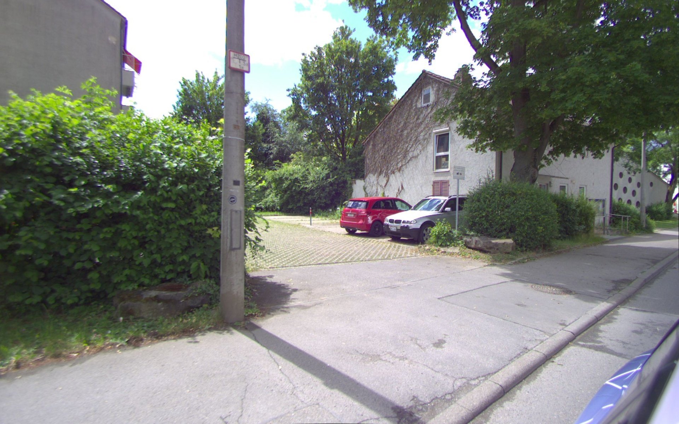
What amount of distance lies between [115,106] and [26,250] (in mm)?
2854

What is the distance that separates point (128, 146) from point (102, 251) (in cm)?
130

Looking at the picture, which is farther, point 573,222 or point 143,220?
point 573,222

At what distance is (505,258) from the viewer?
29.5 ft

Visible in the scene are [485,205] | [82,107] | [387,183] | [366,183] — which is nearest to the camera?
[82,107]

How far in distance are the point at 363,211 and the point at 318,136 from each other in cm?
1869

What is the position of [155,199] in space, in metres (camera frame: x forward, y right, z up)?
(4.32, -2.22, 0.11)

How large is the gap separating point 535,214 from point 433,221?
315 centimetres

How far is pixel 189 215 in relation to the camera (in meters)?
4.68

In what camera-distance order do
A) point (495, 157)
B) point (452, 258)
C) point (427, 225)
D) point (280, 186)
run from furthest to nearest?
1. point (280, 186)
2. point (495, 157)
3. point (427, 225)
4. point (452, 258)

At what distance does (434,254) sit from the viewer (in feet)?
31.4

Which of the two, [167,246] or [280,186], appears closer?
[167,246]

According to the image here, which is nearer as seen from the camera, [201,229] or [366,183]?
[201,229]

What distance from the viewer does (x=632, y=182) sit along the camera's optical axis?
46.0 m

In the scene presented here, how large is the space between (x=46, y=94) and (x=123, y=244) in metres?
2.79

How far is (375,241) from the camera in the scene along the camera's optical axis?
39.0 feet

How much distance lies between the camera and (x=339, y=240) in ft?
39.4

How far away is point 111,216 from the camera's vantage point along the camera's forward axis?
446 centimetres

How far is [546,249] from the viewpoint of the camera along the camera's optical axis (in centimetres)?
1045

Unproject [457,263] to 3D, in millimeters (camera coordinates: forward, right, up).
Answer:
(8439, 2934, -1276)

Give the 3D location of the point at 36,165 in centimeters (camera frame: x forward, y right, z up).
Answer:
(397, -337, 47)

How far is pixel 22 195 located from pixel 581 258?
1164 cm

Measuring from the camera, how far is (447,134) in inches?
839
